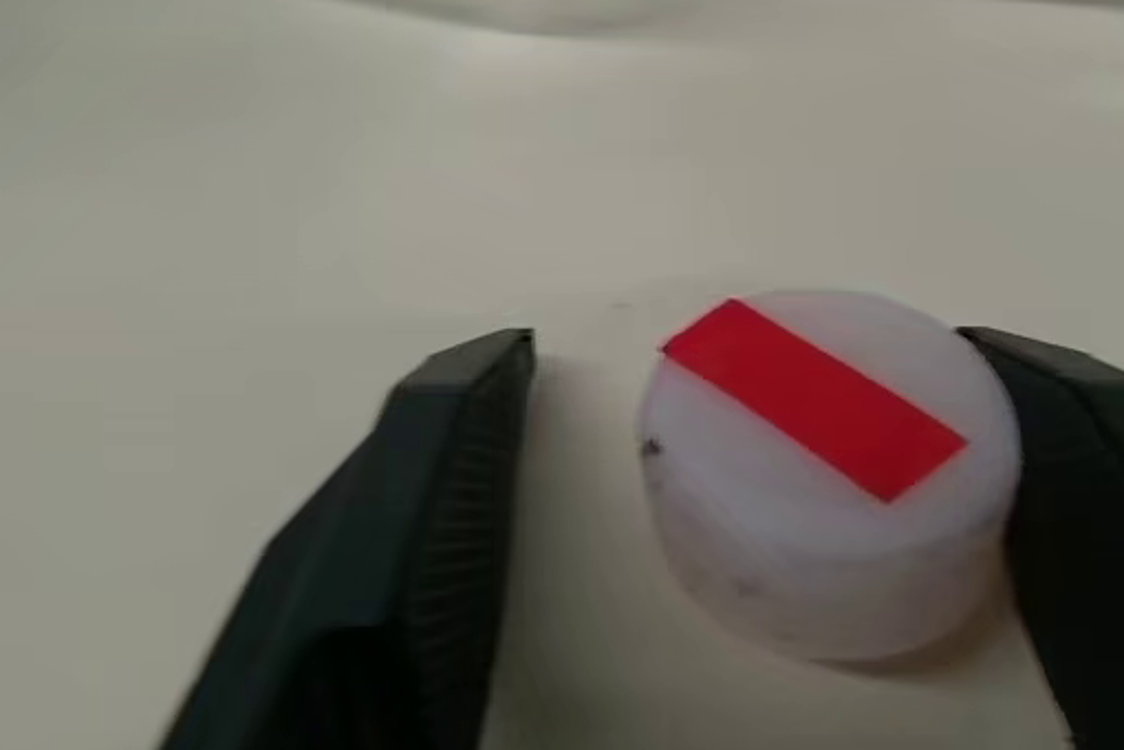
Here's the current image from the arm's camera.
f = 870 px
If you measured the red stripe label at pixel <836, 411> with a tape, what would you get along its longest side? Answer: ~28 mm.
